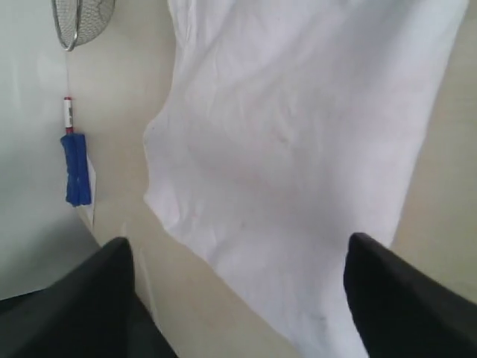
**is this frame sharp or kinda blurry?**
Somewhat soft and blurry

**Robot, how far forward along the gripper's axis is the point at x=299, y=134 from your fingertips? Answer in a sentence.**
Along where the gripper points, the separation between its tips and the point at x=299, y=134 is 13.3 cm.

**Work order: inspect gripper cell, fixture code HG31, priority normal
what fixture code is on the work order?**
HG31

**Along the hand's up/down axis, how far is the point at x=299, y=134 from the gripper's pointing line? Answer in a sentence.**
In the end effector frame, the vertical misalignment between the approach axis and the point at x=299, y=134 is 0.7 cm up.

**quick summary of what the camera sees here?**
A wrist-camera view of a pale, whitish cloth spread on a beige surface, with dark gripper fingers at the bottom, a small blue item at the left and part of a mesh object at the top left.

**Give the horizontal offset in the image from the fingertips to the point at x=299, y=134. Answer in a sentence.**
The left/right displacement of the point at x=299, y=134 relative to the tool tip is 4.1 cm to the right.

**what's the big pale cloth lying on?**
It's lying on a beige, tan-looking surface.

